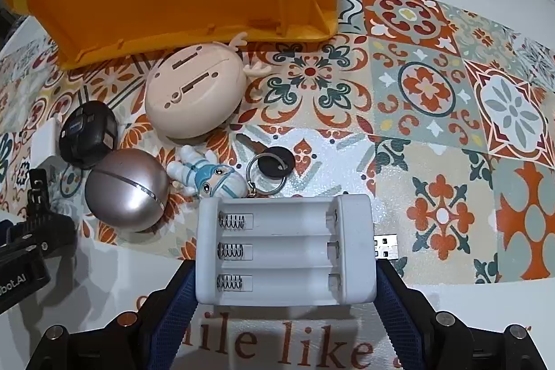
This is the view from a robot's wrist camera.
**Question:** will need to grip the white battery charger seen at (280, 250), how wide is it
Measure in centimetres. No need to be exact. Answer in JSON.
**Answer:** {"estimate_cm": 5}

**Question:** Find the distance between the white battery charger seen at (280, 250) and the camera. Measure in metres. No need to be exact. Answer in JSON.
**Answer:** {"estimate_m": 0.11}

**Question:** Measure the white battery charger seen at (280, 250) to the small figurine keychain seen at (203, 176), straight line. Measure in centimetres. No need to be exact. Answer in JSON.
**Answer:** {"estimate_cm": 6}

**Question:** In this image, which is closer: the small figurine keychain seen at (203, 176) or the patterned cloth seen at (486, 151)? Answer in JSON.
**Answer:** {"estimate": "small figurine keychain"}

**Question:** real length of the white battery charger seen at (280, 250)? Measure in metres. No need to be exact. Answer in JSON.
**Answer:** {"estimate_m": 0.07}

